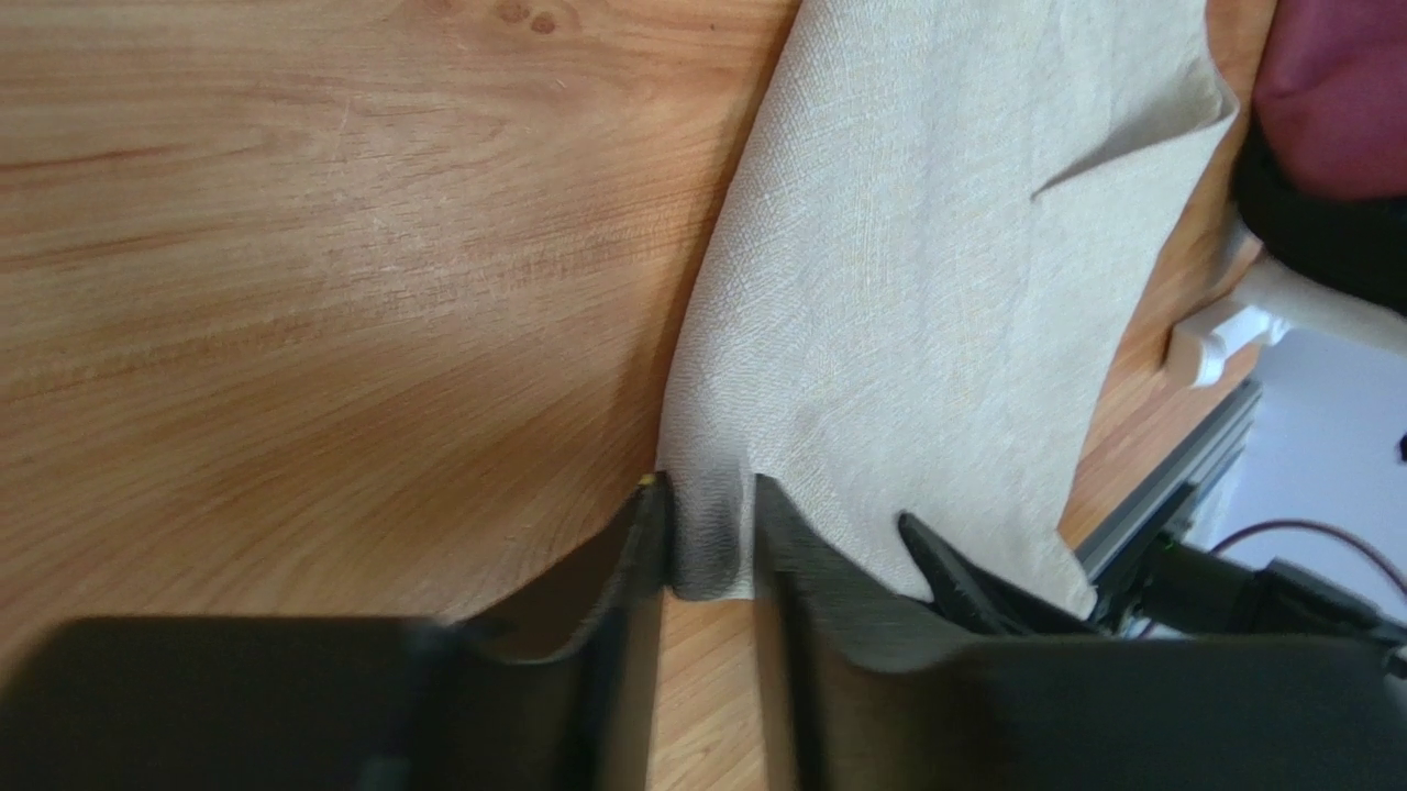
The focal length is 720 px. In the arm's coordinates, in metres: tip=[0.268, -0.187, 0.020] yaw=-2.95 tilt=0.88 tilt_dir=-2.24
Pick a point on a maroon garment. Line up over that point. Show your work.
Maroon garment: at (1331, 84)
Where the gripper would land: (709, 492)
Offset right in the image ≈ 0.403 m
Offset up in the image ≈ 0.099 m
Image right, in the arm's axes = (cos(yaw), sin(yaw)) = (cos(-2.95), sin(-2.95)) = (-0.982, -0.190)
Image up, in the arm's axes = (-sin(yaw), cos(yaw)) = (0.190, -0.982)
Move = offset right · image right + offset up · image up = 0.403 · (-0.982, -0.190) + 0.099 · (0.190, -0.982) = (-0.377, -0.174) m
Goal = tip + move = (0.268, -0.187) + (-0.377, -0.174) = (-0.109, -0.361) m
Distance to move = √((-0.377)² + (-0.174)²) = 0.415 m
Lined up to begin with (within 0.02 m)? 0.415 ≥ 0.02, so no
